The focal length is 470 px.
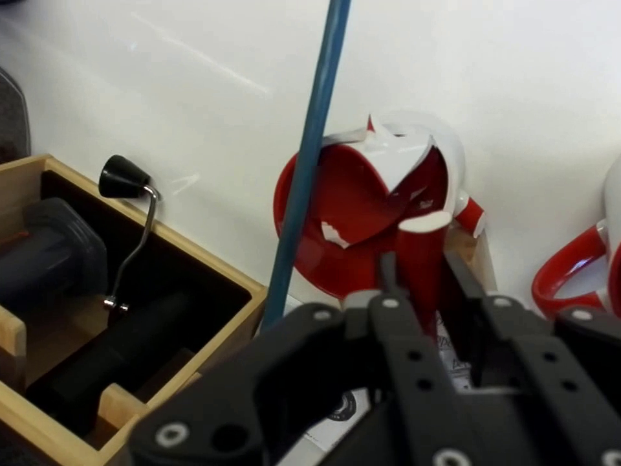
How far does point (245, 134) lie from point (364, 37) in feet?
0.381

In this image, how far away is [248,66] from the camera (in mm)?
340

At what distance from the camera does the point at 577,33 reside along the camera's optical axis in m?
0.250

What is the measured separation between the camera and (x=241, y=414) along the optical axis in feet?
0.289

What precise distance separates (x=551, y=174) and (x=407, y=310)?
0.687 ft

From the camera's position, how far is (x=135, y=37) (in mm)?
371

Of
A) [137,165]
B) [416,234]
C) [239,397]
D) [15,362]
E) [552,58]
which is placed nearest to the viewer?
[239,397]

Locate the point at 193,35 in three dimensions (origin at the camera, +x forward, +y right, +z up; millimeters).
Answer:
(349, -85, 143)

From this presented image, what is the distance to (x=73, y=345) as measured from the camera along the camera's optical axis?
444mm

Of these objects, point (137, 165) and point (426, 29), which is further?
point (137, 165)

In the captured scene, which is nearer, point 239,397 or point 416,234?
point 239,397

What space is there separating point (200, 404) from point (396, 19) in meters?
0.265

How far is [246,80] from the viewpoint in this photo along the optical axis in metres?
0.345

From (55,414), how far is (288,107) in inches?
9.95

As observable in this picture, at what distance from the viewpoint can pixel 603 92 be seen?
256mm

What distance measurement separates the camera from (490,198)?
30.6cm

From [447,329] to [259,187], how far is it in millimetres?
254

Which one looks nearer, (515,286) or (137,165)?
(515,286)

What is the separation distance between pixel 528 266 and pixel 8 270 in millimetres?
390

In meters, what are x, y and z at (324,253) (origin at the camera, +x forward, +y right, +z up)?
(0.272, 0.008, -0.012)

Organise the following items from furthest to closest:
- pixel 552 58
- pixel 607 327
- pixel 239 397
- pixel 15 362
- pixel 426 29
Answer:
1. pixel 15 362
2. pixel 426 29
3. pixel 552 58
4. pixel 607 327
5. pixel 239 397

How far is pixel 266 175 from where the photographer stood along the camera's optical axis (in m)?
0.370

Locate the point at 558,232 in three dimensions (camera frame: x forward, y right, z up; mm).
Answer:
(296, 158, 1)
